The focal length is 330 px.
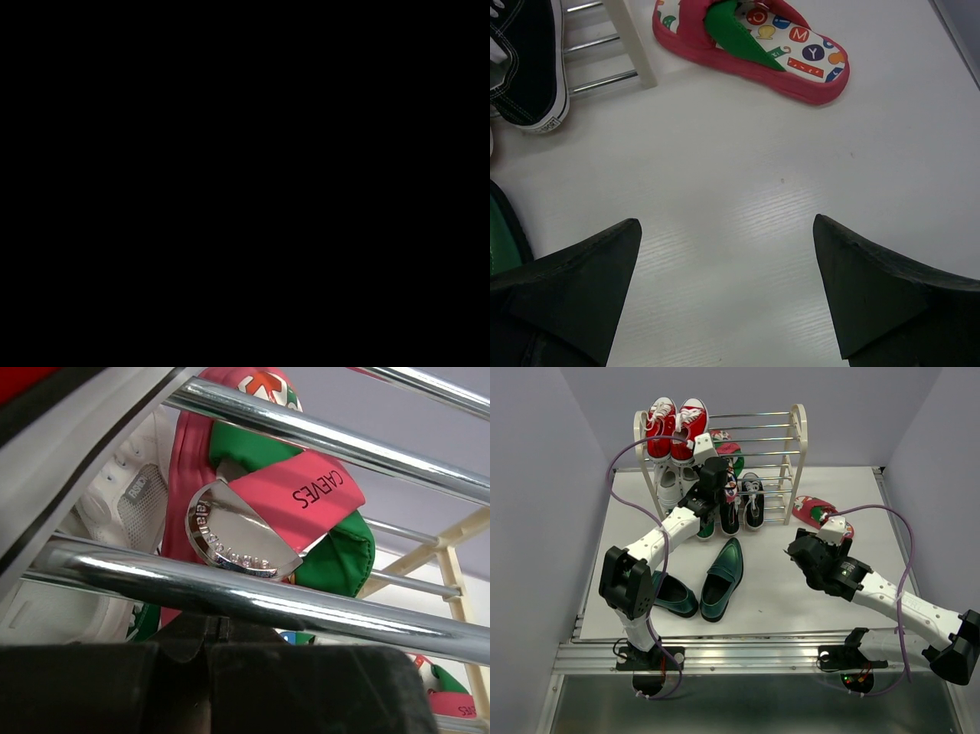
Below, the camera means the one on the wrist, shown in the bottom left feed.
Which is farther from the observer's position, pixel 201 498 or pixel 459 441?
pixel 459 441

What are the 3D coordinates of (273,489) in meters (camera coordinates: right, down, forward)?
(0.012, -0.025, 0.137)

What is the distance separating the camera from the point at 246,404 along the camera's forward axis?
0.09 metres

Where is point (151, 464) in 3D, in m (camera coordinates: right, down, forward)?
(-0.062, -0.057, 0.216)

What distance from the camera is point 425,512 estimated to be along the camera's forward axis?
1.600 ft

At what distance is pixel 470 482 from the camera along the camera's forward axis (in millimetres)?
104

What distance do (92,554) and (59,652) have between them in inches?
1.70

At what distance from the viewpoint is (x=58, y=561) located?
7.0 cm

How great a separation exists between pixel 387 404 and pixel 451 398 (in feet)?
0.73

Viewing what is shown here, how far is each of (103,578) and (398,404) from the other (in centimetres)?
36.4

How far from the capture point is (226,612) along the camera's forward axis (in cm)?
8.1

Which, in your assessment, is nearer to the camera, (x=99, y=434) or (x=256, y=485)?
(x=99, y=434)

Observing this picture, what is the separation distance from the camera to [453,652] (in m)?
0.09

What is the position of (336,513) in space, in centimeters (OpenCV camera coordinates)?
(4.0, -1.6, 14.6)

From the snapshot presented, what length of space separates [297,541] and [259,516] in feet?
0.06

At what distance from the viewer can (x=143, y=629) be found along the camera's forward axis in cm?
31.9

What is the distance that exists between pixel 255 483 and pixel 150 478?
0.10 m

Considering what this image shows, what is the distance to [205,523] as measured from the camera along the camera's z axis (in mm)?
122

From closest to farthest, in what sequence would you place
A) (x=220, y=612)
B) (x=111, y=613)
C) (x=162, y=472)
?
1. (x=220, y=612)
2. (x=111, y=613)
3. (x=162, y=472)

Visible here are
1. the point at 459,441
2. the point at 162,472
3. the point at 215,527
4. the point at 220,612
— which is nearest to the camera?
the point at 220,612

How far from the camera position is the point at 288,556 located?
128 mm

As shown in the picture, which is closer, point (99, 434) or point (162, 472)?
point (99, 434)
